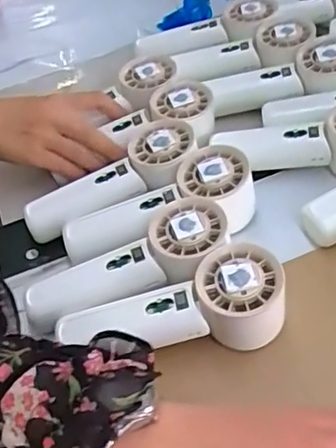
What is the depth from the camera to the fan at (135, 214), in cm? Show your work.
Edge pixels: (63, 228), (254, 190)
Real size parallel to the image plane ≈ 15.7 cm
Size in the image = sqrt((254 - 63)^2 + (228 - 190)^2) = 195 px
Focal length ≈ 560 px
Depth = focal length * real size / size in the image = 560 * 15.7 / 195 = 45.1 cm
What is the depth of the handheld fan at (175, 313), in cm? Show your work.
Edge pixels: (60, 319), (283, 326)
Real size parallel to the image plane ≈ 15.4 cm
Size in the image = sqrt((283 - 60)^2 + (326 - 319)^2) = 223 px
Depth = focal length * real size / size in the image = 560 * 15.4 / 223 = 38.7 cm
